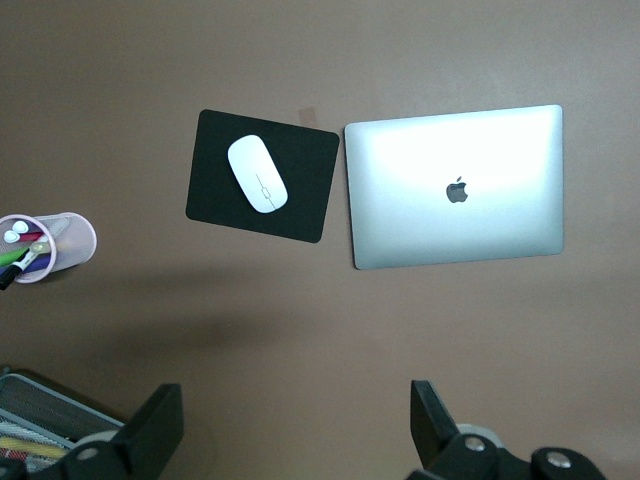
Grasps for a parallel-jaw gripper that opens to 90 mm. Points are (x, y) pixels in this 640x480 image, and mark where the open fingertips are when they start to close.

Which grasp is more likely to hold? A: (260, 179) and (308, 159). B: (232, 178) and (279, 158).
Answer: B

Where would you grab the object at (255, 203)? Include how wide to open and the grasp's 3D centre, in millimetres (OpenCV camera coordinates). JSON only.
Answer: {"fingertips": [[235, 185], [282, 162]], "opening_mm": 76, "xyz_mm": [-93, -101, 560]}

